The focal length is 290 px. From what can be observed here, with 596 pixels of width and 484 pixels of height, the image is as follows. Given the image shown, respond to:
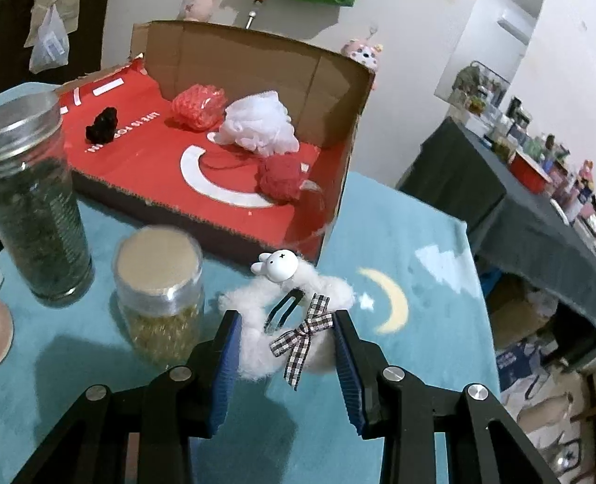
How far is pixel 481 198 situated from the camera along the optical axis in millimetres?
627

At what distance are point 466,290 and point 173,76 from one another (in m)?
0.494

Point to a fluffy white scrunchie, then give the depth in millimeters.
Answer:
[287,307], 122 millimeters

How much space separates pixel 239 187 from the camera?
278 millimetres

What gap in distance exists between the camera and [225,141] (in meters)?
0.332

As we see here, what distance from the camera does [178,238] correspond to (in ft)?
0.387

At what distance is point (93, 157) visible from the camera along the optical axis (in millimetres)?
246

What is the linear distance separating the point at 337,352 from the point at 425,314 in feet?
0.547

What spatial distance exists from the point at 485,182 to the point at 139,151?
753 mm

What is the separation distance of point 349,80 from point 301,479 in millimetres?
402

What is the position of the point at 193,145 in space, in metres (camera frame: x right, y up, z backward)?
(-0.122, 0.114, -0.310)

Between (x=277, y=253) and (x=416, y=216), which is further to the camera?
(x=416, y=216)

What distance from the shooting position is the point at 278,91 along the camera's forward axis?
1.174 ft

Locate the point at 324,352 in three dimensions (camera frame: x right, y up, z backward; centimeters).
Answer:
(1.1, -4.4, -10.8)

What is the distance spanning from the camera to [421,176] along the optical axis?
1.101m

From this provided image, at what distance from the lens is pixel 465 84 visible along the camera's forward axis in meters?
0.917

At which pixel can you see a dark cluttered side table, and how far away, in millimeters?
(521, 198), 556 millimeters

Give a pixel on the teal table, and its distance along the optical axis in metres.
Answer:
(403,236), 0.314 metres

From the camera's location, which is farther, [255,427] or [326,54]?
[326,54]

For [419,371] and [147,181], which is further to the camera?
[147,181]
